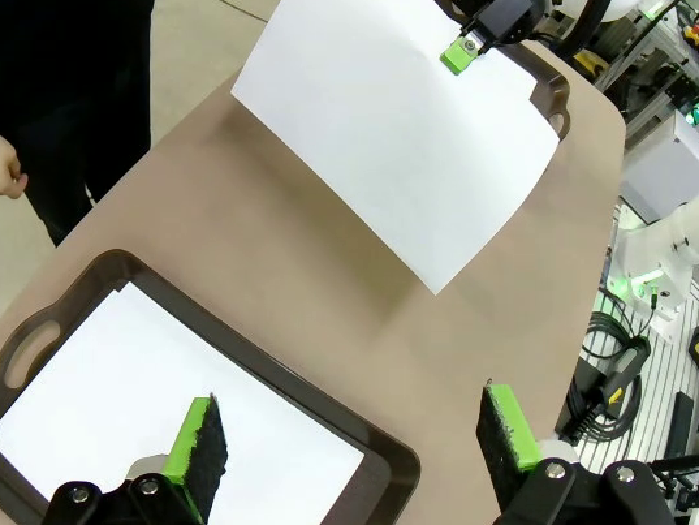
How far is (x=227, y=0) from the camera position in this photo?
1841mm

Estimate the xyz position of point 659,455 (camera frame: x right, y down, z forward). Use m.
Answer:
(0.629, 0.388, 0.747)

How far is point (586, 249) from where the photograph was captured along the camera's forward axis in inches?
26.04

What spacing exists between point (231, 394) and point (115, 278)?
6.53 inches

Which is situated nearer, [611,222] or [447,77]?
[447,77]

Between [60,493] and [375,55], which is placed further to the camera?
[375,55]

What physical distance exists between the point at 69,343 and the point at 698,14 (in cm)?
298.7

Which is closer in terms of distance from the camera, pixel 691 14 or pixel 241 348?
pixel 241 348

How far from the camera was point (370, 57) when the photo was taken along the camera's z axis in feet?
1.272

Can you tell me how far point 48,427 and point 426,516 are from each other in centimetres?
39.6

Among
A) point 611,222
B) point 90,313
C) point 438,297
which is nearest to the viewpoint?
point 90,313

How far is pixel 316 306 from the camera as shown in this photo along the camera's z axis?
0.501 metres

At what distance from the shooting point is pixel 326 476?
434 mm

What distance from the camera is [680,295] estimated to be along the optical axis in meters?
0.807

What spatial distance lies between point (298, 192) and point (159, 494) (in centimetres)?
47.7

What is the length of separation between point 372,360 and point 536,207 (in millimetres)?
350

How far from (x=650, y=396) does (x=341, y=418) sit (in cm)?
71.1

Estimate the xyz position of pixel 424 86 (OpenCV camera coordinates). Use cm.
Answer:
(6.6, -15.0, 38.1)

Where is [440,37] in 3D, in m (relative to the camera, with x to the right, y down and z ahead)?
(0.083, -0.199, 0.380)

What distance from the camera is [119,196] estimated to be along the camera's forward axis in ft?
1.559

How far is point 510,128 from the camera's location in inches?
15.27

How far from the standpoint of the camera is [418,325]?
1.737 ft

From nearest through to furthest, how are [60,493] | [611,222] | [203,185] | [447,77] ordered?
[60,493], [447,77], [203,185], [611,222]
